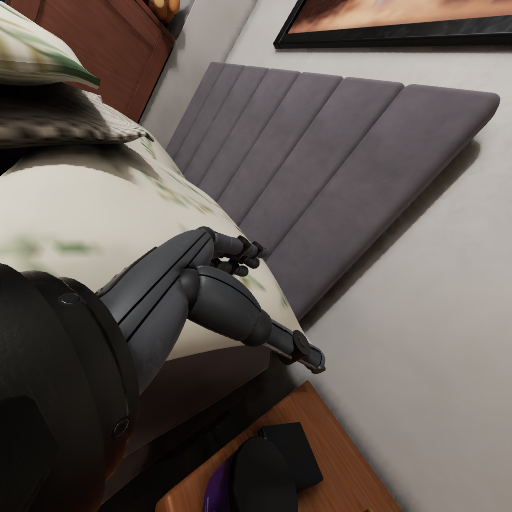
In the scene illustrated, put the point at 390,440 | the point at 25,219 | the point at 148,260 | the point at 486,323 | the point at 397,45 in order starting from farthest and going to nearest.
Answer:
the point at 397,45, the point at 390,440, the point at 486,323, the point at 25,219, the point at 148,260

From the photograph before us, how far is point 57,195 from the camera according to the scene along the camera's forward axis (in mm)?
190

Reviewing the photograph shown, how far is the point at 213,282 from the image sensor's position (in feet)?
0.260

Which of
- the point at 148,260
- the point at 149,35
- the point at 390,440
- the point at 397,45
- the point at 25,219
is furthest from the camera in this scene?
the point at 149,35

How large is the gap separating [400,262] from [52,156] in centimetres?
69.6

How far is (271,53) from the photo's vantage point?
38.44 inches

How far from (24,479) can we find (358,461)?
65.9 centimetres

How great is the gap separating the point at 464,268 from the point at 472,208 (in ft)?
0.458

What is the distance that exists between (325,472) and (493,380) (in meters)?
0.371

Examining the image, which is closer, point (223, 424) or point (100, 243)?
point (100, 243)

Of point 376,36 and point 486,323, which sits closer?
point 486,323

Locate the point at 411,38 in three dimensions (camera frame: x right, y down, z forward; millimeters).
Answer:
(453, -634, 565)

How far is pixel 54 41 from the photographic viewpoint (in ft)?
0.674

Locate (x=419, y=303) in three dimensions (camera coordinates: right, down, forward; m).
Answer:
(0.391, 0.114, 0.464)

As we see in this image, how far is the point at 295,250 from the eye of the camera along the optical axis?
0.565m

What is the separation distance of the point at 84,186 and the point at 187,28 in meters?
1.453

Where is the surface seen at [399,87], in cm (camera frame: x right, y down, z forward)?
(36.0, -42.2, 48.6)

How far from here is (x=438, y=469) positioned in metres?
0.397

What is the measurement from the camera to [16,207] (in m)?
0.167

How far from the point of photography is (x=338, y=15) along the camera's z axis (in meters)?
0.755

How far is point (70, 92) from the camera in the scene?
32.4cm

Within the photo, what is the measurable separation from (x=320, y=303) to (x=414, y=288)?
236 millimetres
